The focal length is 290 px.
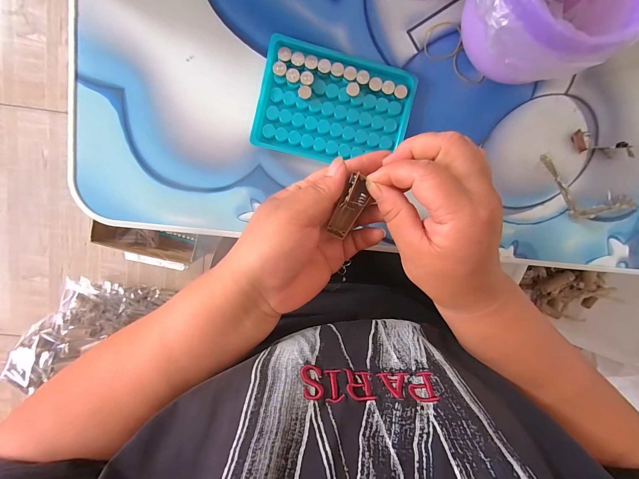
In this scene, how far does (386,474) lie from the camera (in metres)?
0.145

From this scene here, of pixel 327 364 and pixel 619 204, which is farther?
pixel 619 204

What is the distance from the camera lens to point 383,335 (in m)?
0.222

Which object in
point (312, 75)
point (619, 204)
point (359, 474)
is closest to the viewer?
point (359, 474)

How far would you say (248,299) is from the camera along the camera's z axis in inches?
7.51

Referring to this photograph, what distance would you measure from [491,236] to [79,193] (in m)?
0.325

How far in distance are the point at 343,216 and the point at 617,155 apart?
27.8cm

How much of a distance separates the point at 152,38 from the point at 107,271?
74.8 cm

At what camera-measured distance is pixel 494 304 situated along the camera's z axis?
0.196 m

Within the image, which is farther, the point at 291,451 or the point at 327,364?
the point at 327,364

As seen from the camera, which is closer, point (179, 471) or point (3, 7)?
point (179, 471)

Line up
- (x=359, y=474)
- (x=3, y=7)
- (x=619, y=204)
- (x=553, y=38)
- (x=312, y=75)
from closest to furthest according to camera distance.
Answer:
(x=359, y=474) < (x=553, y=38) < (x=312, y=75) < (x=619, y=204) < (x=3, y=7)

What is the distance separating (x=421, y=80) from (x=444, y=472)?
289mm

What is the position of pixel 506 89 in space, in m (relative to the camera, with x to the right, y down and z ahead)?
(0.174, -0.140, 0.271)

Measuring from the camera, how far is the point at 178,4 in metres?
0.247

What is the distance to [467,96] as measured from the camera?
0.270 m

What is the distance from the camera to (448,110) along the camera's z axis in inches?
10.67

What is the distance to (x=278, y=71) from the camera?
24.7 centimetres

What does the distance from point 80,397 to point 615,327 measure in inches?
31.32

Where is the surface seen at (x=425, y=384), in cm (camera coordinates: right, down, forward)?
(6.7, 9.2, 18.5)

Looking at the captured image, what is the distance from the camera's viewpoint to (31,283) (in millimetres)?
766

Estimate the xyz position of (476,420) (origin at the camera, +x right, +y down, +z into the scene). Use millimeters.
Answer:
(90, 103, 166)

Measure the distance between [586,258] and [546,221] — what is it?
61 mm
